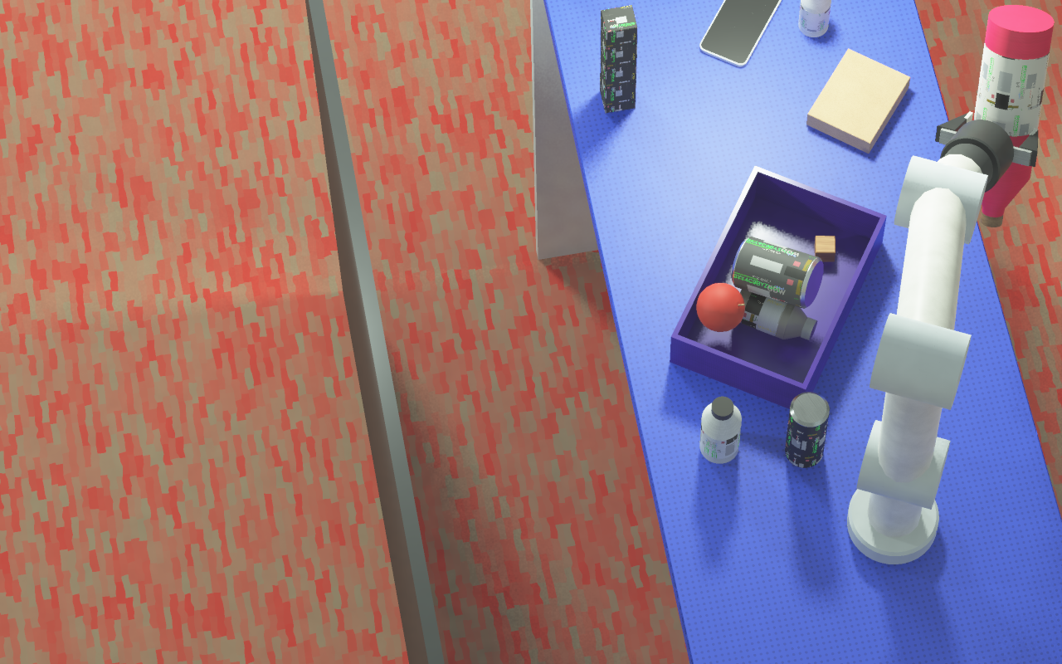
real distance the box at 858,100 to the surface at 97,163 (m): 1.6
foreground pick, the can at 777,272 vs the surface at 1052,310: can at 777,272
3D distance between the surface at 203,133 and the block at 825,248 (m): 1.6
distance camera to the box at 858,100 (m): 4.8
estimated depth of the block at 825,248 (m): 4.7
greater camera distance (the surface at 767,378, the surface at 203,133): surface at 203,133
